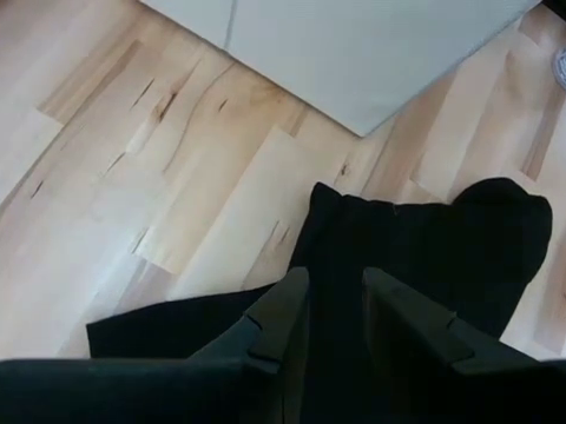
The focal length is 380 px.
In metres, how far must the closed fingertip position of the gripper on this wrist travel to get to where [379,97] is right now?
0.22

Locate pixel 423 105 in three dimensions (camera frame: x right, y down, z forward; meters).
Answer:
(0.143, -0.108, 0.381)

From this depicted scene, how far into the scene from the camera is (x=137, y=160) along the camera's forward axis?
0.31 m

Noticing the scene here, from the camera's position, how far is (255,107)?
0.34 meters

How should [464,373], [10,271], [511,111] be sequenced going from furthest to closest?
[511,111] → [10,271] → [464,373]

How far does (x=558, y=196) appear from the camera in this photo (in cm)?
40.2

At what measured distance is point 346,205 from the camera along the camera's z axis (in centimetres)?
32.8

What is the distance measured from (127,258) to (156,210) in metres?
0.04

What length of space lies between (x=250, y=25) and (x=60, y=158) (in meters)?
0.17

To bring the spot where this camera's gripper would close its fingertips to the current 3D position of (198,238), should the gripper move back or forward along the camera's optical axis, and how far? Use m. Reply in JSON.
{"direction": "forward", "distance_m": 0.198}

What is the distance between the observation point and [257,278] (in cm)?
31.1

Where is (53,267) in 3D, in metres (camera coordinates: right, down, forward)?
(-0.164, 0.040, 0.278)

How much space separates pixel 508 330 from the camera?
1.168ft

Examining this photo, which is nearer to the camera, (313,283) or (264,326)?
(264,326)

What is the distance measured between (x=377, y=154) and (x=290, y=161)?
0.09 m

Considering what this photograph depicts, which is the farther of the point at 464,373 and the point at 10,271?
the point at 10,271

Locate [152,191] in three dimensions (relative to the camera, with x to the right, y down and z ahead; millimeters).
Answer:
(-102, -16, 306)

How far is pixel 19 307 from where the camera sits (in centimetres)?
26.5

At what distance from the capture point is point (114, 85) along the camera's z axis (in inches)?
12.36

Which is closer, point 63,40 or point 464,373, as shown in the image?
point 464,373

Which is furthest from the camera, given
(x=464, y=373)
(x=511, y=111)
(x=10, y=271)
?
(x=511, y=111)

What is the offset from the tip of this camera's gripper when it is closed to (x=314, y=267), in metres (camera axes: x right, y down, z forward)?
(0.011, 0.025, 0.202)

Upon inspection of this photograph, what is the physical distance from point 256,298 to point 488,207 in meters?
0.22

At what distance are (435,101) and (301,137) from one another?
6.02 inches

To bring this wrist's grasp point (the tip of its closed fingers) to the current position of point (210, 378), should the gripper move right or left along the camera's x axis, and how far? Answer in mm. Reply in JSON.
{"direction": "left", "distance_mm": 21}

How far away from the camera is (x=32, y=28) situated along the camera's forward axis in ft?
1.00

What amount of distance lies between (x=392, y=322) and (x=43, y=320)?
0.27 meters
